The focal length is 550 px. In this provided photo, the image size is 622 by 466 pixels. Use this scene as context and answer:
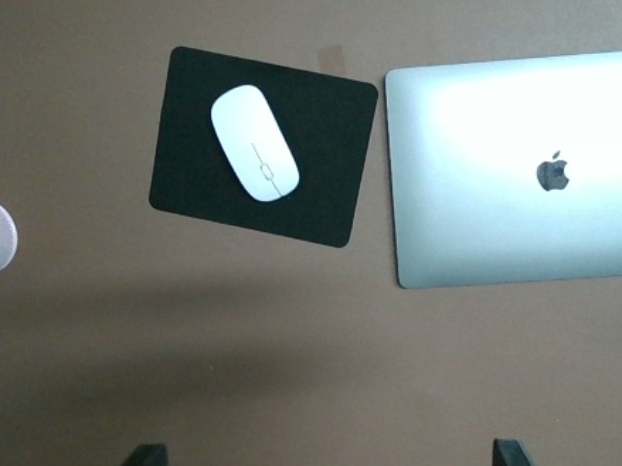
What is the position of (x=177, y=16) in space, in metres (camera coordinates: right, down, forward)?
(-0.127, -0.209, 0.549)

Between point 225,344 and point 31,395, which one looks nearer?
point 225,344

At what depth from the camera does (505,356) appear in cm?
53.4

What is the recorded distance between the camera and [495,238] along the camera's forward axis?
0.517 m

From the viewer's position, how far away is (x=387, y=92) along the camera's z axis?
51.8 cm

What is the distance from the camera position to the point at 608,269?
504 mm

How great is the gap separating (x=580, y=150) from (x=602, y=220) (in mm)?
70

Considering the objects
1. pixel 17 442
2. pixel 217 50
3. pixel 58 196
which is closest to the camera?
pixel 217 50

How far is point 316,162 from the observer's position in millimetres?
542

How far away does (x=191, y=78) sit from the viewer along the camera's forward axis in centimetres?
55.3

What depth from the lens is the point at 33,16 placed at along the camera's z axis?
57.1cm

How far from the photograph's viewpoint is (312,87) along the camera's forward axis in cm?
53.5

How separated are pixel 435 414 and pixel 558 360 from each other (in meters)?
0.137

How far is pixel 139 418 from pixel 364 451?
243 mm

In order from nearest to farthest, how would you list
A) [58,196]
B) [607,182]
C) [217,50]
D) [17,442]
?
[607,182] < [217,50] < [58,196] < [17,442]

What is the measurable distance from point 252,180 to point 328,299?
0.139 m

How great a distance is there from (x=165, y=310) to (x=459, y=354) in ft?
1.005

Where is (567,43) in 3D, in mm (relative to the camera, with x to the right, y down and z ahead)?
(240, -178, 494)

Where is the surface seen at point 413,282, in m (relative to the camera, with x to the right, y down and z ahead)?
(0.101, 0.049, 0.535)

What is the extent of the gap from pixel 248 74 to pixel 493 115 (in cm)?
23.8

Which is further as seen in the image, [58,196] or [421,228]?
[58,196]

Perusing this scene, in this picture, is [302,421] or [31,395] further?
[31,395]

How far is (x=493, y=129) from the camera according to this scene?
50.7 cm
